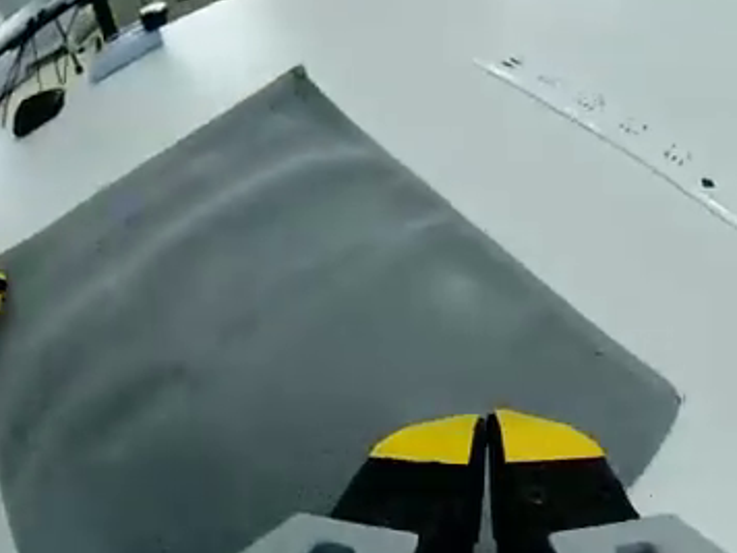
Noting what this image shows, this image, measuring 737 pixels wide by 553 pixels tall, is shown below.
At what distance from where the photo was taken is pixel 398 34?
394 mm

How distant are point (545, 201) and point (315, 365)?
15.9 centimetres

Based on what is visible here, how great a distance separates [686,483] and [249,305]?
9.05 inches

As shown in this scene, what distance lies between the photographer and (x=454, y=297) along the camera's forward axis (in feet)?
0.70

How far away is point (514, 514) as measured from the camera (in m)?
0.07

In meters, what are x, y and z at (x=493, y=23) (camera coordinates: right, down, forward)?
(0.121, -0.263, 0.388)

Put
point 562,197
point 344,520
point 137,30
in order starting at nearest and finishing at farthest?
point 344,520
point 562,197
point 137,30

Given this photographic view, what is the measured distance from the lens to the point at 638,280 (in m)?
0.20

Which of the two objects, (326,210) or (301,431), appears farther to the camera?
(326,210)

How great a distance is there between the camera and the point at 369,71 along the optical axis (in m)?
0.35

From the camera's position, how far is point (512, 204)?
243mm

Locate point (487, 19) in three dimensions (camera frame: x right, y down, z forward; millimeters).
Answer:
(116, -273, 396)

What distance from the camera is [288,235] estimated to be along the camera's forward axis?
0.26 m

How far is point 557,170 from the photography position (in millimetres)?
254

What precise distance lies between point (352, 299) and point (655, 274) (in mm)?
162

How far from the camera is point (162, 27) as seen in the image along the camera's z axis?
1.794 ft

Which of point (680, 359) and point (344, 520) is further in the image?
point (680, 359)

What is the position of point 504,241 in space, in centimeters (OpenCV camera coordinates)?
(7.3, -1.9, 22.9)

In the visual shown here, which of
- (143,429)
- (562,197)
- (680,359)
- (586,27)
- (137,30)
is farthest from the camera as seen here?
(137,30)

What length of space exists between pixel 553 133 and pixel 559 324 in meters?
0.15

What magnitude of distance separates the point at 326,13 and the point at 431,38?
16.0 cm

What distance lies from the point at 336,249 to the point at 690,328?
19.5cm

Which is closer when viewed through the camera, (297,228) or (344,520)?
(344,520)
